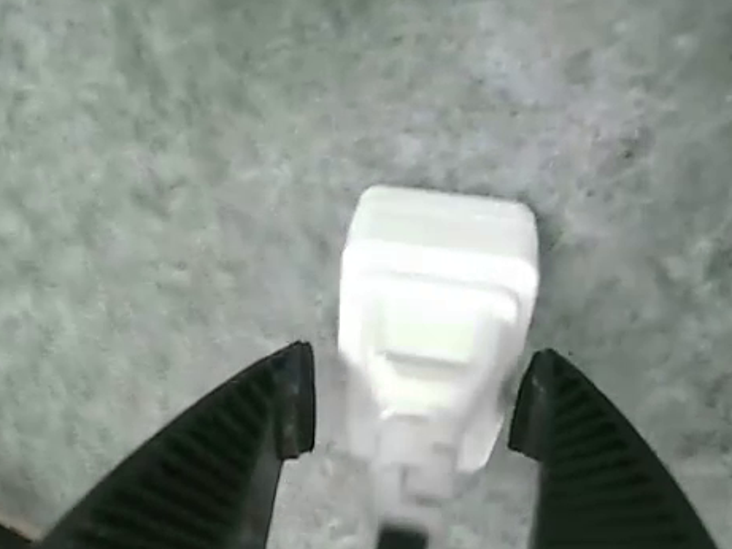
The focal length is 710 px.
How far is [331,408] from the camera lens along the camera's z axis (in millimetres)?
150

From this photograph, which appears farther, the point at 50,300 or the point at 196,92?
the point at 50,300

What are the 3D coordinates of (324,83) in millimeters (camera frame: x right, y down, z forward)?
(-6, -30, 111)

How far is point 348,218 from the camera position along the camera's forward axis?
124mm

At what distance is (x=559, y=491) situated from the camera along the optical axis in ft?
0.302

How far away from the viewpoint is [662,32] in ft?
0.325

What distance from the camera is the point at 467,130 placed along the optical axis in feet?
0.367

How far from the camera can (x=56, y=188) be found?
12.9 centimetres

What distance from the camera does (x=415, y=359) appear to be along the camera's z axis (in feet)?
0.377

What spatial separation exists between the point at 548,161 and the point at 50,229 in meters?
0.091

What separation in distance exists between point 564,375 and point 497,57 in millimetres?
51

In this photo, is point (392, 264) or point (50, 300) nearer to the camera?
point (392, 264)

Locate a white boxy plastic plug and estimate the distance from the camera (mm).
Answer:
[440, 303], 109 mm

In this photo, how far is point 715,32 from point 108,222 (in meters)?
0.104

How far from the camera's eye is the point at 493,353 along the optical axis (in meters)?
0.112

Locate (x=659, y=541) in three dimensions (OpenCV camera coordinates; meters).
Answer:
(0.034, 0.031, 0.084)

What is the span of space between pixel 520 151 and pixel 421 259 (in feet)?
0.080
